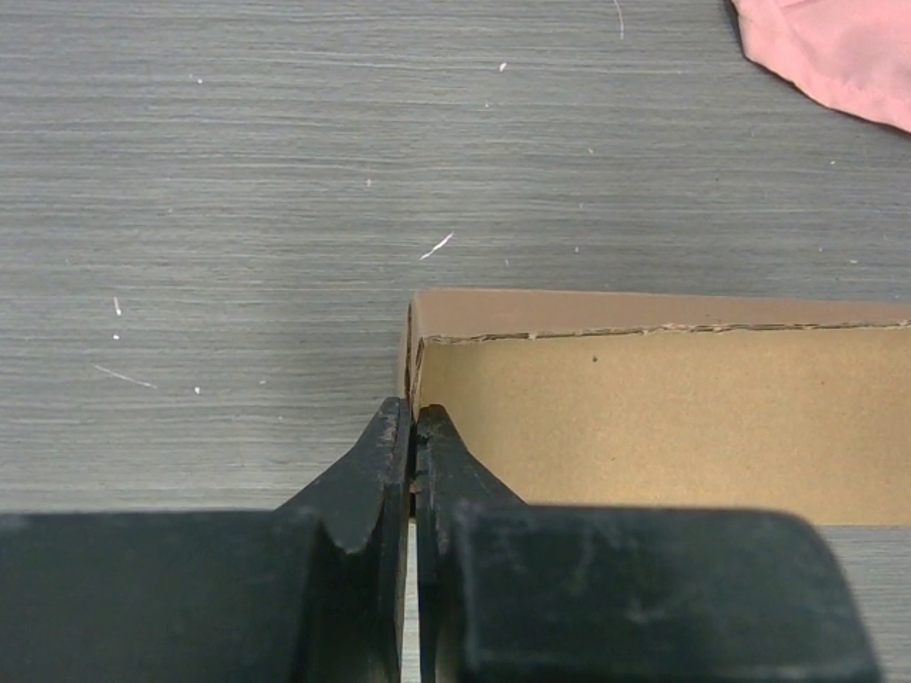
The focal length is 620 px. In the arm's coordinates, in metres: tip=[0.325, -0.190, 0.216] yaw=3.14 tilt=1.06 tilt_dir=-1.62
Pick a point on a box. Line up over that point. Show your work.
Box: pixel (829, 411)
Where the gripper would land: (387, 442)
Error right in the image ~ 0.129 m
Error up in the image ~ 0.003 m
Image right, in the arm's axes = (cos(yaw), sin(yaw)) = (cos(3.14), sin(3.14)) = (-1.000, 0.002)
Image up, in the arm's axes = (-sin(yaw), cos(yaw)) = (-0.002, -1.000)
Move = error right * image right + error up * image up = 0.129 * (-1.000, 0.002) + 0.003 * (-0.002, -1.000) = (-0.129, -0.003) m
Goal = tip + move = (0.325, -0.190) + (-0.129, -0.003) = (0.196, -0.193) m
Distance to move = sqrt((-0.129)**2 + (-0.003)**2) = 0.129 m
Lined up already (within 0.02 m)? 0.129 >= 0.02, so no
